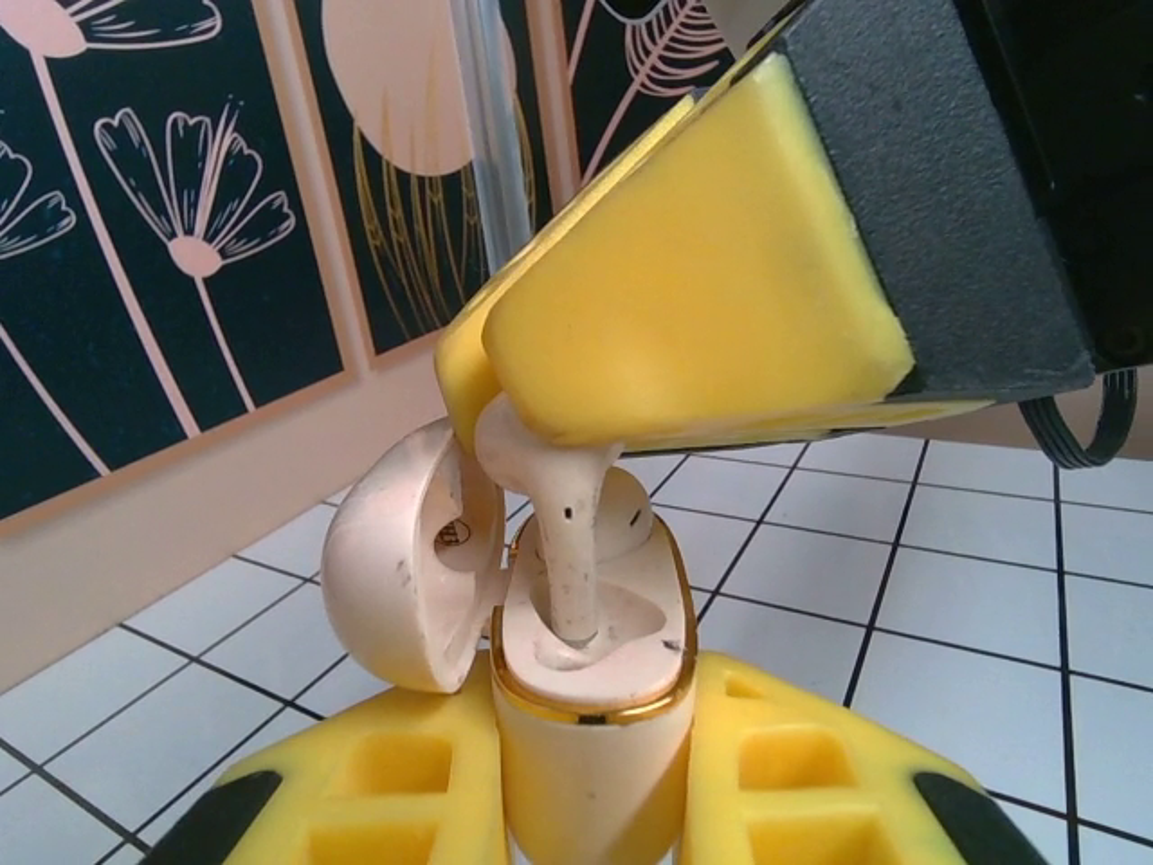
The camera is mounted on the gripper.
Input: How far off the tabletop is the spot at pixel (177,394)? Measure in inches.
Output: 5.8 inches.
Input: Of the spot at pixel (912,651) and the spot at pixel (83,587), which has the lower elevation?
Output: The spot at pixel (912,651).
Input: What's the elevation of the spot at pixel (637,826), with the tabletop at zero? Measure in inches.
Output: 9.3 inches.
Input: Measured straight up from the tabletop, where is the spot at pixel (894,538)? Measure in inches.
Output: 0.0 inches.
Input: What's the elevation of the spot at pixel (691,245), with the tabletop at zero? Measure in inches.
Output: 11.3 inches.
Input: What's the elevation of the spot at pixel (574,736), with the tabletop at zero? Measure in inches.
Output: 9.8 inches.
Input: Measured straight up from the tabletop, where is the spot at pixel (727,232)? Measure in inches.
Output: 11.4 inches.
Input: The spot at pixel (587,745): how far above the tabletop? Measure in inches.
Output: 9.7 inches.
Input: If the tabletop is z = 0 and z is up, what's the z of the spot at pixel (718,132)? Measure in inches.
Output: 11.7 inches.
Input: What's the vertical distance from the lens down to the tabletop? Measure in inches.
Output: 11.8 inches.
